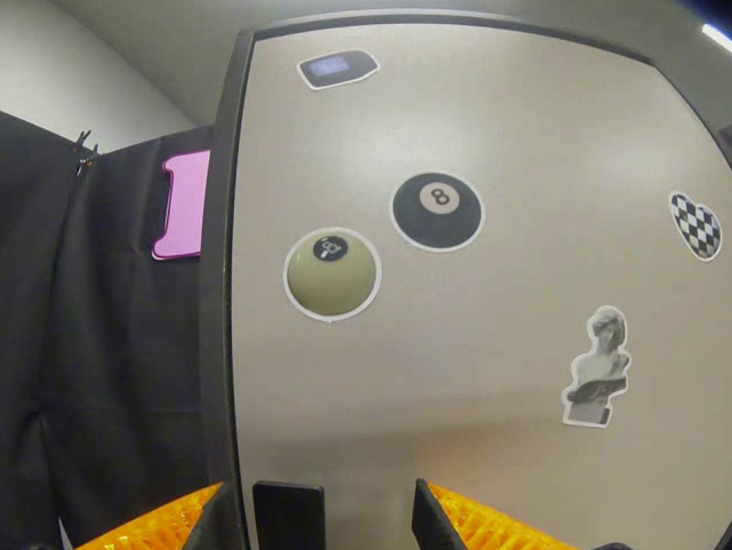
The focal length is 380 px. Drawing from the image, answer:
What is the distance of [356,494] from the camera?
14.3cm

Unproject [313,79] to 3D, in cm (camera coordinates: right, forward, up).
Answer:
(-3.0, 21.8, 15.5)

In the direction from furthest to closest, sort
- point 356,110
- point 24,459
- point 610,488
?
point 24,459 > point 356,110 > point 610,488

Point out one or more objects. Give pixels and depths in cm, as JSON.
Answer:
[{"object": "pale cabinet door", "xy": [505, 376], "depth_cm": 15.4}]

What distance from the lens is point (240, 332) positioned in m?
0.169

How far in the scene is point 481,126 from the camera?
194 mm

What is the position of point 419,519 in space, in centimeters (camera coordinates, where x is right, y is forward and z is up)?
(2.6, 11.9, -11.3)

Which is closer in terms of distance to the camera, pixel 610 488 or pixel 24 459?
pixel 610 488

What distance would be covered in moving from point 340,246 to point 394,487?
0.439ft

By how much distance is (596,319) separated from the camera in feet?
0.517

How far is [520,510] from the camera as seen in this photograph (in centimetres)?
13.4

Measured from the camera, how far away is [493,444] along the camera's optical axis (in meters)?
0.146

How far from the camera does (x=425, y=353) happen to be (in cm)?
16.0

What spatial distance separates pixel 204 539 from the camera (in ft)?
0.267

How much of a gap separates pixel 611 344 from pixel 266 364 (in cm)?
17.4

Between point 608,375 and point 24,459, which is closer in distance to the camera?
point 608,375

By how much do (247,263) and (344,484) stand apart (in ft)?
0.436

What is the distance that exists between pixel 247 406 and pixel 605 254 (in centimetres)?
20.6
